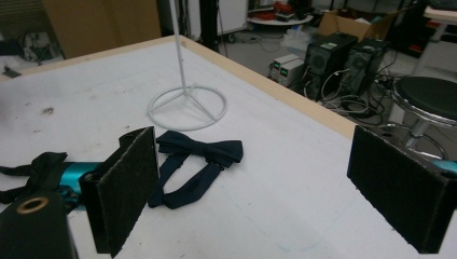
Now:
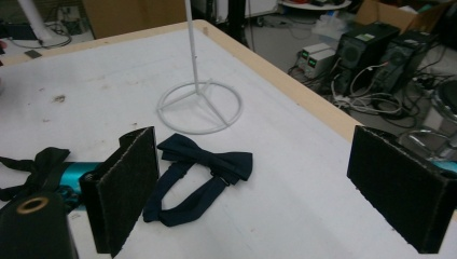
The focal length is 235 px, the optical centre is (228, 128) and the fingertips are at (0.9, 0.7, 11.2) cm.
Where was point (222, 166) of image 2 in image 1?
[216, 152]
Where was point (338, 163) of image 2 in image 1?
[318, 143]
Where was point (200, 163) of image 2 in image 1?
[195, 153]
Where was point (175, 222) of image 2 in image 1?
[178, 205]
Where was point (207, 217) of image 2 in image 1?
[207, 197]
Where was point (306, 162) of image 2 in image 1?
[290, 144]
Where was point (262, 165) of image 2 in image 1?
[251, 150]
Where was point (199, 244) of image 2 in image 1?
[203, 220]
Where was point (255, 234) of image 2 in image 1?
[253, 207]
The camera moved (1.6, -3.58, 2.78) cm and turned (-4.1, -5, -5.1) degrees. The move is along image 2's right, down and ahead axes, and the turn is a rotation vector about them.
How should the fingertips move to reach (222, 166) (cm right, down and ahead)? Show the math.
Match in image 1: (216, 152)
Lens distortion: small
Corrected for the turn = (216, 152) rotated by (4.1, 5, 5.1) degrees = (235, 135)
Disparity in y = 135 - 166 = -31 px
Pixels from centre = 135 - 128 = 7 px
Depth = (focal length * move down - pixels from centre * move ahead) / disparity = (235 * (-3.58) - 7 * 2.78) / (-31) = (-841.3 - 19.46) / (-31) = -860.76 / (-31) = 27.8 cm
Right of the camera = (x - centre x) * depth / focal length = (222 - 228) * 27.8 / 235 = -0.7 cm
Down from the camera = (y - centre y) * depth / focal length = (166 - 128) * 27.8 / 235 = 4.5 cm
From the fingertips = (right, down, depth) - fingertips = (-0.7, 4.5, 27.8) - (0.9, 0.7, 11.2) = (-1.6, 3.8, 16.6) cm
Would the fingertips close on that exact spot? no
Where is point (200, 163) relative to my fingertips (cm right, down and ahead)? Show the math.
Match in image 1: (195, 153)
Lens distortion: small
Corrected for the turn = (195, 153) rotated by (4.1, 5, 5.1) degrees = (214, 134)
Disparity in y = 134 - 163 = -29 px
Pixels from centre = 134 - 128 = 6 px
Depth = (focal length * move down - pixels from centre * move ahead) / disparity = (235 * (-3.58) - 6 * 2.78) / (-29) = (-841.3 - 16.68) / (-29) = -857.98 / (-29) = 29.6 cm
Right of the camera = (x - centre x) * depth / focal length = (200 - 228) * 29.6 / 235 = -3.5 cm
Down from the camera = (y - centre y) * depth / focal length = (163 - 128) * 29.6 / 235 = 4.4 cm
From the fingertips = (right, down, depth) - fingertips = (-3.5, 4.4, 29.6) - (0.9, 0.7, 11.2) = (-4.4, 3.7, 18.4) cm
Would the fingertips close on that exact spot? no
